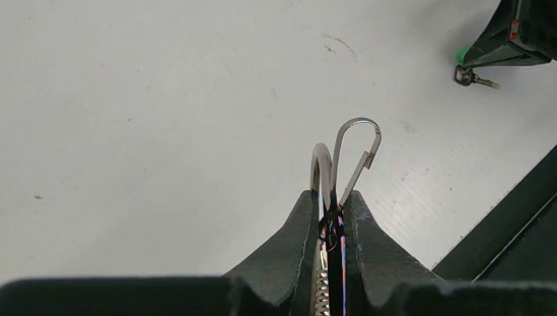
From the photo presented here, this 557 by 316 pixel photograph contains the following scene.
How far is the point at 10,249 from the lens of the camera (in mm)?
400

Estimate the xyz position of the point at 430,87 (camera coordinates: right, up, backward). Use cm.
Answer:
(16.2, 7.4, -44.9)

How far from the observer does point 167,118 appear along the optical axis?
0.438m

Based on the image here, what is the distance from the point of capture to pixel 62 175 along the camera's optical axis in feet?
1.379

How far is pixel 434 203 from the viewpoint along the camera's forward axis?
1.345ft

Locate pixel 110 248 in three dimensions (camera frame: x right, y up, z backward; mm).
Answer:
(-141, -76, -399)

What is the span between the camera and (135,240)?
401 millimetres

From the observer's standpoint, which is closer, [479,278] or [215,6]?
[479,278]

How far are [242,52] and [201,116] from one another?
0.268 ft

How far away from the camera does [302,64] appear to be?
0.457 meters

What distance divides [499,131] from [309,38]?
224 millimetres

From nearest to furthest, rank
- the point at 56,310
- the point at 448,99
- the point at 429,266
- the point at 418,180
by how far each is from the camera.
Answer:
the point at 56,310 < the point at 429,266 < the point at 418,180 < the point at 448,99

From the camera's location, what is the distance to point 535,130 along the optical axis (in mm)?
434

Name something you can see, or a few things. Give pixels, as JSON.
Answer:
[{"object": "keyring", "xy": [352, 151]}]

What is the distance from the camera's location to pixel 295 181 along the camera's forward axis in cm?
41.7

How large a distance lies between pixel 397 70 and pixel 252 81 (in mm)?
153

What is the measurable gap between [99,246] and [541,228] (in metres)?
0.409

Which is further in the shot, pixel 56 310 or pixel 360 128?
pixel 360 128
